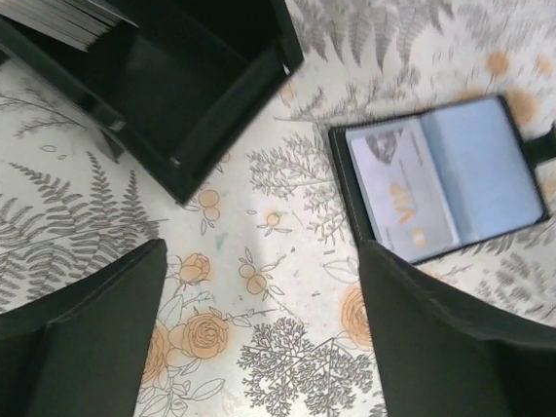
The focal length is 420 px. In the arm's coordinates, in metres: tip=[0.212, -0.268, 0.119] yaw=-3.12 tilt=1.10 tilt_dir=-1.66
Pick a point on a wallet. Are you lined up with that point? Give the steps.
Wallet: pixel (435, 166)
Spot straight below the gripper: (225, 266)
Error right in the picture ≈ 0.144 m
Error up in the picture ≈ 0.070 m
Picture right, in the arm's axes = (cos(yaw), sin(yaw)) = (cos(-3.12), sin(-3.12)) = (-1.000, -0.022)
Picture up, in the arm's axes = (-sin(yaw), cos(yaw)) = (0.022, -1.000)
Move = error right · picture right + error up · picture up = 0.144 · (-1.000, -0.022) + 0.070 · (0.022, -1.000) = (-0.142, -0.073) m
Goal = tip + move = (0.212, -0.268) + (-0.142, -0.073) = (0.070, -0.341) m
Length of the move = √((-0.142)² + (-0.073)²) = 0.160 m
Lined up (within 0.02 m)? 0.160 ≥ 0.02, so no
